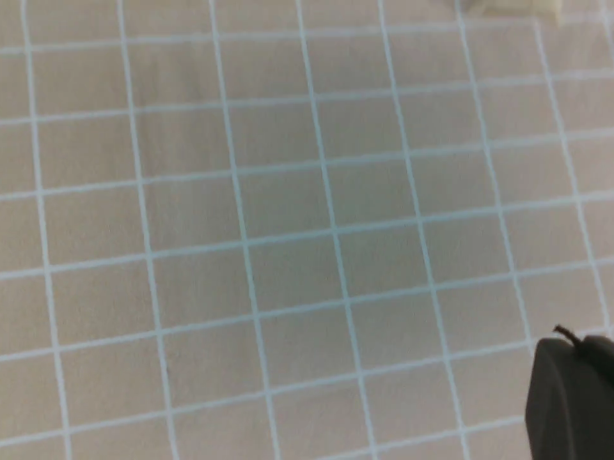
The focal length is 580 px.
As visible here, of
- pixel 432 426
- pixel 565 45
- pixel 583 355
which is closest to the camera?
pixel 583 355

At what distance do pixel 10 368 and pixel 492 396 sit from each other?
0.825ft

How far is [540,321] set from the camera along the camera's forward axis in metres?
0.33

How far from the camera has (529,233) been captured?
0.34m

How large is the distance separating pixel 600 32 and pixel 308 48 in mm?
198

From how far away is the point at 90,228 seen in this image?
0.31 m

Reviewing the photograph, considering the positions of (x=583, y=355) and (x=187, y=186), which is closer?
(x=583, y=355)

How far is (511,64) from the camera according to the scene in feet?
1.19

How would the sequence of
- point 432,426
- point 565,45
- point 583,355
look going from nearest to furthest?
point 583,355, point 432,426, point 565,45

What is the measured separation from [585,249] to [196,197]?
0.23 meters

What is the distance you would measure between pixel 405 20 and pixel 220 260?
18.9 centimetres

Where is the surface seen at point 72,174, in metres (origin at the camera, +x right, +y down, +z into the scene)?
(-0.124, -0.030, 0.318)

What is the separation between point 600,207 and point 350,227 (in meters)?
0.16

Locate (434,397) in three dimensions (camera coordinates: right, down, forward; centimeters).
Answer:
(7.0, 9.2, 31.4)

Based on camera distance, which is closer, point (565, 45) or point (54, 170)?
point (54, 170)

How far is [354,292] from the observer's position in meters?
0.32

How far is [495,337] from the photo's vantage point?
323mm

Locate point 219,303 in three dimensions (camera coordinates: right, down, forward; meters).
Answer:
(-0.046, 0.039, 0.312)

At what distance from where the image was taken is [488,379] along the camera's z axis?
31.8 cm

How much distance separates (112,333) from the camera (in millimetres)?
304

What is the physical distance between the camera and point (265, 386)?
30.6cm

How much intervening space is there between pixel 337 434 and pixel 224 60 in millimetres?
220
